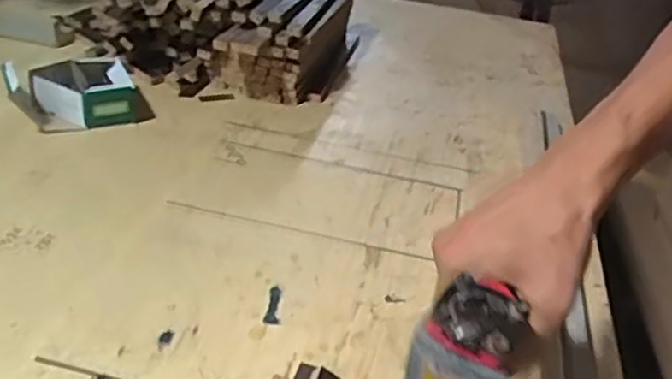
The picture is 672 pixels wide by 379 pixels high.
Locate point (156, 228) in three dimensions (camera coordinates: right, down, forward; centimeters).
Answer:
(-18.1, 3.9, 65.5)

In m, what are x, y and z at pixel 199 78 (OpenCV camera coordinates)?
(-0.202, -0.165, 0.964)

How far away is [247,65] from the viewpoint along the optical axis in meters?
0.924

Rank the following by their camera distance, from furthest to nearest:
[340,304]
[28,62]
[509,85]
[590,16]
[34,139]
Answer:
[590,16], [509,85], [28,62], [34,139], [340,304]

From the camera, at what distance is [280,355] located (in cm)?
53.2

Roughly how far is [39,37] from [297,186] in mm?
509

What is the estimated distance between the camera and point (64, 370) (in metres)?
0.495

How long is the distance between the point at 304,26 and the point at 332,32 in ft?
0.431

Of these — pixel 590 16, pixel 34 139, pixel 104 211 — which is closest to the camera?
pixel 104 211

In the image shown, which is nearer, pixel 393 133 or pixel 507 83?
pixel 393 133

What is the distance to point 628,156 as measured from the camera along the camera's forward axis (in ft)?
1.177

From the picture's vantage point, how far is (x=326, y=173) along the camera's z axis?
2.595ft

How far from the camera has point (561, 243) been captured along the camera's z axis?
34.8cm

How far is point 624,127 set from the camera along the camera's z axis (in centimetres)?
36.2

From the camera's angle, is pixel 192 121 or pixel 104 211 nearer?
pixel 104 211

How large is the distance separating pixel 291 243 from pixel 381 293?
0.362 feet

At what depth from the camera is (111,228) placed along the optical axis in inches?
25.57

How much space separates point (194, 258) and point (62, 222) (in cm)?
13.8

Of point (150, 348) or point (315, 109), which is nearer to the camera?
point (150, 348)

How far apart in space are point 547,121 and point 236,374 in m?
0.634

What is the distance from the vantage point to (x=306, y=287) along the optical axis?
61.0cm

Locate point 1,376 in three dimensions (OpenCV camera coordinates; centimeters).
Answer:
(-24.8, 13.8, 48.4)

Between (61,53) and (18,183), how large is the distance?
357mm
